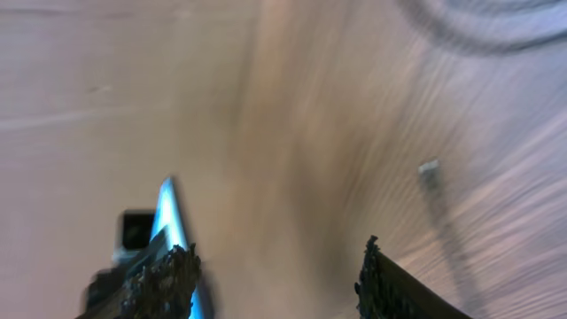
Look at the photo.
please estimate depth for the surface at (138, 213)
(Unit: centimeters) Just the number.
28.4
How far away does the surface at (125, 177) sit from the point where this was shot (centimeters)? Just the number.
52.1
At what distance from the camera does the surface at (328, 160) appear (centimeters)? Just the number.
41.6
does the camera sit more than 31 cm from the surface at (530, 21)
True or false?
False
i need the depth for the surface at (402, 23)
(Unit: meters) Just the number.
0.281
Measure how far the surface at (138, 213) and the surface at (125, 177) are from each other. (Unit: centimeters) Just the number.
27.7
